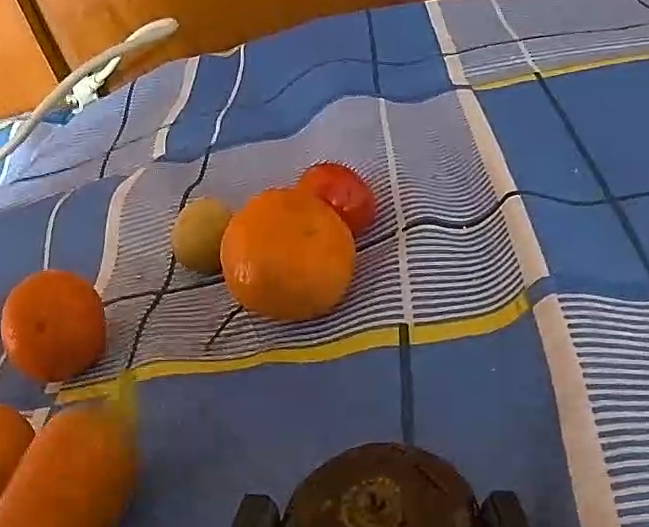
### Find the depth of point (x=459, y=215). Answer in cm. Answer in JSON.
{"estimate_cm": 20.0}

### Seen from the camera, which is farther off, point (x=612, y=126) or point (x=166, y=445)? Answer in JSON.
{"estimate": "point (x=612, y=126)"}

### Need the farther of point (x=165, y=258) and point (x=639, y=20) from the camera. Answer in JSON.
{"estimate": "point (x=639, y=20)"}

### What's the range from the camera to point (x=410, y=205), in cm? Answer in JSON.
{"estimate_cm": 21.4}

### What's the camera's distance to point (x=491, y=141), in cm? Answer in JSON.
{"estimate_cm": 23.0}

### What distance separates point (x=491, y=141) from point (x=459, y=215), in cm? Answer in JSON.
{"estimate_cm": 4.8}

